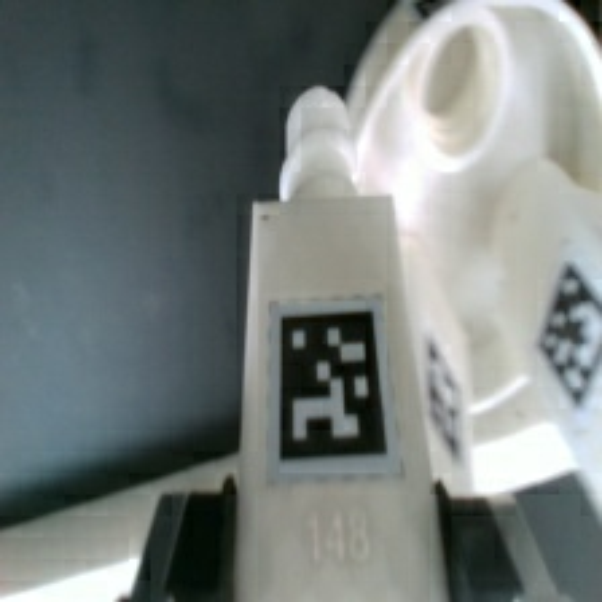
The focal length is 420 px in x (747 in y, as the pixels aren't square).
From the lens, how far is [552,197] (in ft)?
0.511

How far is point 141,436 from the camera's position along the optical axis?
0.227 meters

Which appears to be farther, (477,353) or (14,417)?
(14,417)

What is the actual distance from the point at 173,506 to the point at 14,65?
14.8cm

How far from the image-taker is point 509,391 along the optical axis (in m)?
0.194

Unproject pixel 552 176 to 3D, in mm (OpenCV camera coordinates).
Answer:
(95, -26, 164)

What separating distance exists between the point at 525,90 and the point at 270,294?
5.21 inches

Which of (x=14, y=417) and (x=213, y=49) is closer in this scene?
(x=213, y=49)

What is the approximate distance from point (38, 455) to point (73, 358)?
45 millimetres

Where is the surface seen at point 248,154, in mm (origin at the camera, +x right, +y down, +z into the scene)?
(-24, -34, 182)

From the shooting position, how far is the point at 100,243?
0.634 feet

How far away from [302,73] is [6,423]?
185 mm

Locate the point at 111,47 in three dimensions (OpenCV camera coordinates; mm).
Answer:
(-77, -55, 169)

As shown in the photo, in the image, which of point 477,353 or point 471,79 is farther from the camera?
point 477,353

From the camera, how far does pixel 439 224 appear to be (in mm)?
186

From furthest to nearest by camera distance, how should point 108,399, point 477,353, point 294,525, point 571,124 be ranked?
point 108,399, point 477,353, point 571,124, point 294,525

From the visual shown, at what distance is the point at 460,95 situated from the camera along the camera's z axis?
173 millimetres

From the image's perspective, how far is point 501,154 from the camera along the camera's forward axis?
177 mm

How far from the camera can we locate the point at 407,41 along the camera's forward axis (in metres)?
0.159

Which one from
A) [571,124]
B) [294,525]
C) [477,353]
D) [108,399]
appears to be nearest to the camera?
[294,525]

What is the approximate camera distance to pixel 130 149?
18.1 cm

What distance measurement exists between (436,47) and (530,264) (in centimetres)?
5.8

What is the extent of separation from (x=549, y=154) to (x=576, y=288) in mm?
47
